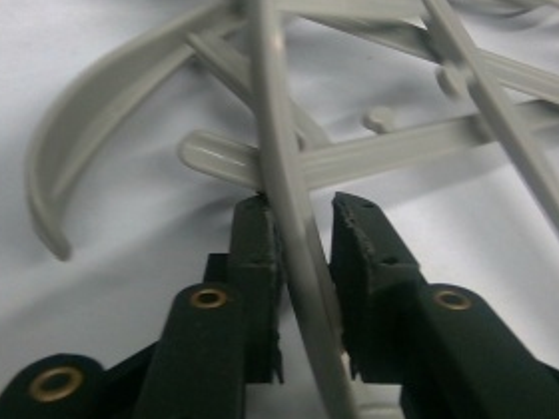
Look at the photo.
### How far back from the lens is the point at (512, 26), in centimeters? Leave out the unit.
20.0

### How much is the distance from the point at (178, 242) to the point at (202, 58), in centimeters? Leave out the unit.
4.9

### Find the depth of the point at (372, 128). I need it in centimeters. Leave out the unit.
11.0

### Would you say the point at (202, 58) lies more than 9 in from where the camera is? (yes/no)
No

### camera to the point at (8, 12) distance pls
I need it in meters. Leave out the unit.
0.125

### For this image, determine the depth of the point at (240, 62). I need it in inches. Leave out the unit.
4.2

